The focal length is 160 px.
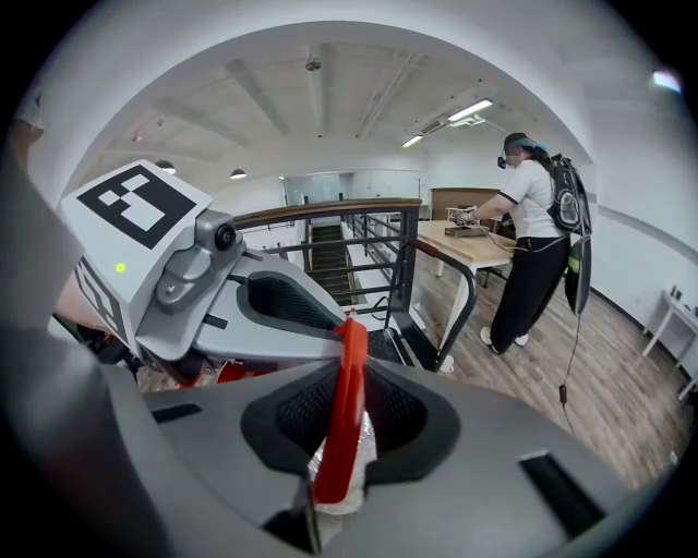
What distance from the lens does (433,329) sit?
1.31 m

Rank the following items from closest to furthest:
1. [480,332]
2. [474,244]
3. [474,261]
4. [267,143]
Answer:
1. [474,261]
2. [474,244]
3. [480,332]
4. [267,143]

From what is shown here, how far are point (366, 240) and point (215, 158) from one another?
24.419ft

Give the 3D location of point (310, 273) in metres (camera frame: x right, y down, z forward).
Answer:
(-0.261, -0.050, 1.037)

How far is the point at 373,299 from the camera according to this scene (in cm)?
164.5

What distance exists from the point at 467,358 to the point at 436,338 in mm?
285

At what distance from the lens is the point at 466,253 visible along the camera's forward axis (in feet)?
2.54

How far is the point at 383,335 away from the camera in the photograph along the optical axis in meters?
1.10

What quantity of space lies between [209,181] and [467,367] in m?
8.62

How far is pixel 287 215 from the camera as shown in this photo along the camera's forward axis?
2.765ft

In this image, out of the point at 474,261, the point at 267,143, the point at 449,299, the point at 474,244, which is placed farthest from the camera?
the point at 267,143

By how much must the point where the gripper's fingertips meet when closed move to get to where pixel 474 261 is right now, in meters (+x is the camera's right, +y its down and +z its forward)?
(0.642, -0.155, 0.624)

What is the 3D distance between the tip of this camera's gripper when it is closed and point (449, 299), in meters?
1.92

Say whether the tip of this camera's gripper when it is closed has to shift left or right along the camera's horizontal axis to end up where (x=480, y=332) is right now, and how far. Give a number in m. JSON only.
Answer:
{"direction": "right", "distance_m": 1.130}

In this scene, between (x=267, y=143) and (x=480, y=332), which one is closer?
(x=480, y=332)

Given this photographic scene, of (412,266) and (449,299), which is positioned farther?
(449,299)

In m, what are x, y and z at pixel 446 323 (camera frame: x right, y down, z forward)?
(0.870, 0.386, 1.361)

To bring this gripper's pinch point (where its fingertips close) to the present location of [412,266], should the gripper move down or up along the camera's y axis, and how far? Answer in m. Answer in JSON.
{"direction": "up", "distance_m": 0.153}

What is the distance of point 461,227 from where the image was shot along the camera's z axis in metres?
1.14

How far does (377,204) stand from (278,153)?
247.12 inches

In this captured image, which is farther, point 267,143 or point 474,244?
point 267,143

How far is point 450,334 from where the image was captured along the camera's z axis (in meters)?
0.46

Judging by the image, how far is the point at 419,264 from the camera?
8.442 feet

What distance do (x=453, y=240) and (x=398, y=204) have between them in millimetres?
471

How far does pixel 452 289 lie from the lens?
1.84 m

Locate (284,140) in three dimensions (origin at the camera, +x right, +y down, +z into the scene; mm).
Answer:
(-2322, -4892, 4466)

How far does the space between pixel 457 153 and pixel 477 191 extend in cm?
147.2
